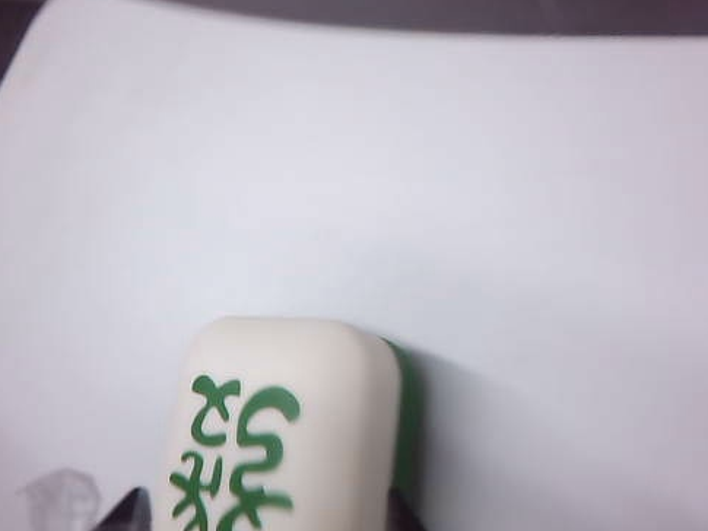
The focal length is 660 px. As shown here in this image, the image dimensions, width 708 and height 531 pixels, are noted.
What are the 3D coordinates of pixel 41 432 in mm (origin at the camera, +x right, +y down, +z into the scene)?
(-175, 94, 371)

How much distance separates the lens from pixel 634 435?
0.223 meters

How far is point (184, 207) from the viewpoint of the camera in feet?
1.216

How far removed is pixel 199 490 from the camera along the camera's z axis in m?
0.228

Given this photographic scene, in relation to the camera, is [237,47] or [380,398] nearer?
[380,398]

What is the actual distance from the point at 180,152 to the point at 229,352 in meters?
0.184

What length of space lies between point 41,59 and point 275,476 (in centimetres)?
43.2

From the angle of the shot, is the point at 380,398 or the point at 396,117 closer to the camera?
the point at 380,398

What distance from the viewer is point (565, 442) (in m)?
0.233

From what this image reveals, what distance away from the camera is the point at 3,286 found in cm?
43.7

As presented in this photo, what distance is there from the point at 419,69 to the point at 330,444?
0.610 ft

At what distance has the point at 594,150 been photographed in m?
0.259

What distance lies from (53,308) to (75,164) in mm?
102

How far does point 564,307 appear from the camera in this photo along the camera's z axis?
0.247 m

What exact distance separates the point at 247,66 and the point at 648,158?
228 millimetres

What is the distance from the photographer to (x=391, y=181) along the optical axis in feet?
0.995

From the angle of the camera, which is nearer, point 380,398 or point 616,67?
point 380,398

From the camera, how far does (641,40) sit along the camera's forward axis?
26.7cm

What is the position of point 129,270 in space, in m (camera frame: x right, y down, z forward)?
(-0.129, 0.003, 0.377)

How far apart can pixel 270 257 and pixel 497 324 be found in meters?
0.121

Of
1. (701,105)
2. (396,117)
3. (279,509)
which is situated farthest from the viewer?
(396,117)

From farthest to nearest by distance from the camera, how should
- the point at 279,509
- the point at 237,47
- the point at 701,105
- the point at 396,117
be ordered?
1. the point at 237,47
2. the point at 396,117
3. the point at 701,105
4. the point at 279,509

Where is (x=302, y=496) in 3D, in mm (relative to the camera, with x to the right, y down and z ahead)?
(-16, 72, 210)
